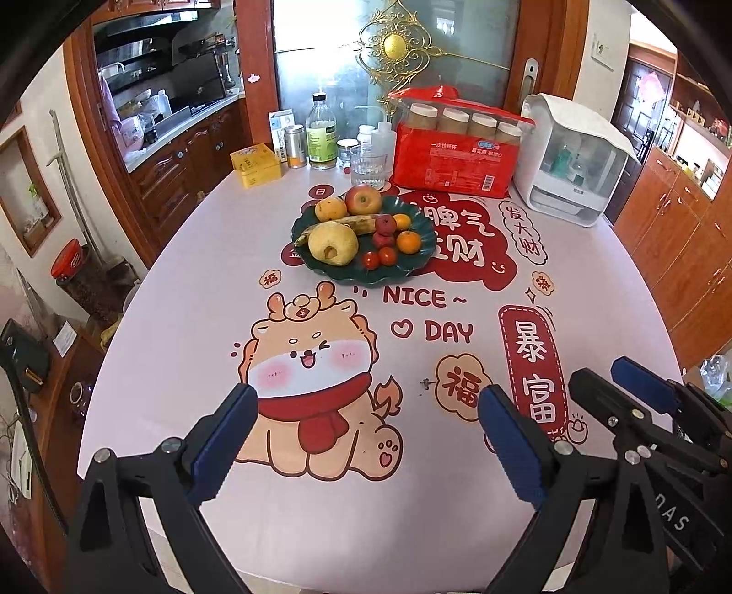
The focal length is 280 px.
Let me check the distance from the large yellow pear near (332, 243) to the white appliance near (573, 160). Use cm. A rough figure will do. About 59 centimeters.
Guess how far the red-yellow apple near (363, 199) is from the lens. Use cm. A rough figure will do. About 47 centimeters.
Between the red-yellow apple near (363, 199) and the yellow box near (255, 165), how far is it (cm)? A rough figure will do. About 32 centimeters.
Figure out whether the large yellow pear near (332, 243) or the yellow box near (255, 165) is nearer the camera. The large yellow pear.
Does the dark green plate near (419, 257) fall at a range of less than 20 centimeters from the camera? No.
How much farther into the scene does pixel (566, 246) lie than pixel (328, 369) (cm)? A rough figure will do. About 17 centimeters.
